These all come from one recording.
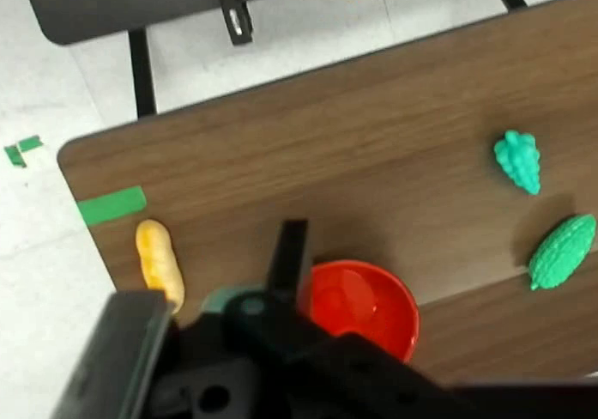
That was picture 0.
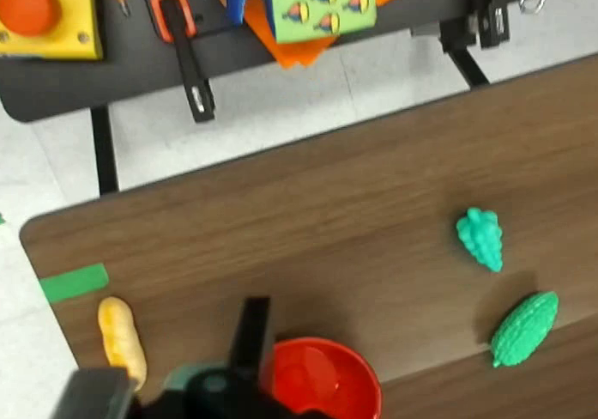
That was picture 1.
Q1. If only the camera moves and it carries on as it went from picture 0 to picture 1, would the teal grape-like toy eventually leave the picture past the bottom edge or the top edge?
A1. The bottom edge.

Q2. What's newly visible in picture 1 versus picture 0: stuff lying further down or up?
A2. Up.

